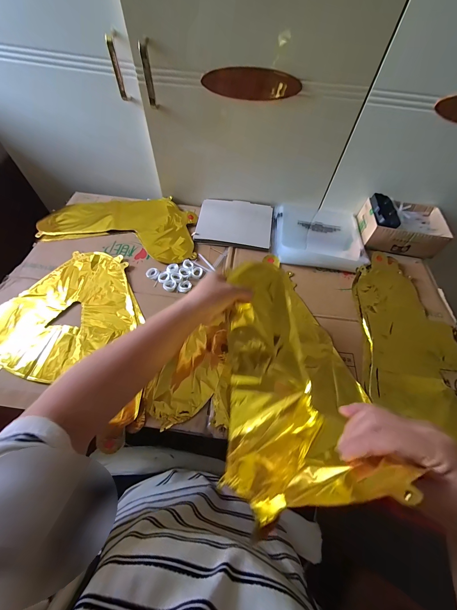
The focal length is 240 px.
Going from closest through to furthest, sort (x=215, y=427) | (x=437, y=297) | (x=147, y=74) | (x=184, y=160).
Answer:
(x=215, y=427)
(x=147, y=74)
(x=437, y=297)
(x=184, y=160)

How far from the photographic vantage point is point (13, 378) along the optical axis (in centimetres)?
42.4

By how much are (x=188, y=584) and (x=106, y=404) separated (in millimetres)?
188

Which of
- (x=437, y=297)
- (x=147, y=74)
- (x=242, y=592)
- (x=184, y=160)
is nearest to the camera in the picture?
(x=242, y=592)

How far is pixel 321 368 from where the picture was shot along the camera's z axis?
1.504 ft

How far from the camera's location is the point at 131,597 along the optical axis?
18.0cm

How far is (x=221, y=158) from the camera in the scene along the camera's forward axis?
25.35 inches

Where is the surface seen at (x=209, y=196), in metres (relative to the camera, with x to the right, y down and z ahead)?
(-0.056, -0.326, 0.716)

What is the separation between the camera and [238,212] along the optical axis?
0.679 m

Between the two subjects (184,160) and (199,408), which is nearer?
(199,408)

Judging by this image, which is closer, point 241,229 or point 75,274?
point 75,274

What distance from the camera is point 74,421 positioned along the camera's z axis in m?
0.274

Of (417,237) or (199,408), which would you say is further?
(417,237)

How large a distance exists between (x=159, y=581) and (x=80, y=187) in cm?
132.4

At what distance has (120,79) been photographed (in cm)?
49.8

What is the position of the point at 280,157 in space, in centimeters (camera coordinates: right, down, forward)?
(13.7, -39.1, 62.9)

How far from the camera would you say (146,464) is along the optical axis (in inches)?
19.37

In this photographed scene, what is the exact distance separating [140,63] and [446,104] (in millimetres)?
599

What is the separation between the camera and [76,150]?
0.995 meters

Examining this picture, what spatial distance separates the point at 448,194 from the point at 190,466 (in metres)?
0.992

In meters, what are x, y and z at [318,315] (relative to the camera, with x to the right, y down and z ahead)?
(0.195, 0.023, 0.518)

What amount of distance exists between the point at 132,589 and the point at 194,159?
0.762 meters

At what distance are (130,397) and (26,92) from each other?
3.561 ft
